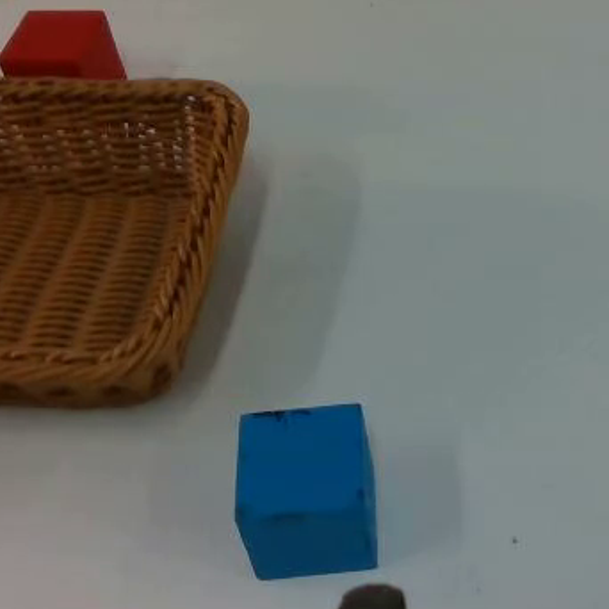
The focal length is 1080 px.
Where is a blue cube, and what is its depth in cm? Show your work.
Position in the image: (303, 497)
Edges: (296, 410), (311, 574)
Apparent size = √((311 - 296)² + (574 - 410)²) = 165 px
Actual size ≈ 6.5 cm
Distance from the camera = focal length · actual size / apparent size = 1080 · 6.5 / 165 = 42.5 cm
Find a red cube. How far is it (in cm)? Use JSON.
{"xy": [70, 43], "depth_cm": 62.1}
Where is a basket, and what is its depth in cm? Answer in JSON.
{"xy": [57, 203], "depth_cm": 58.2}
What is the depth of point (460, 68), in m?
0.664
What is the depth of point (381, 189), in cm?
59.2
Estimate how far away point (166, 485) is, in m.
0.470
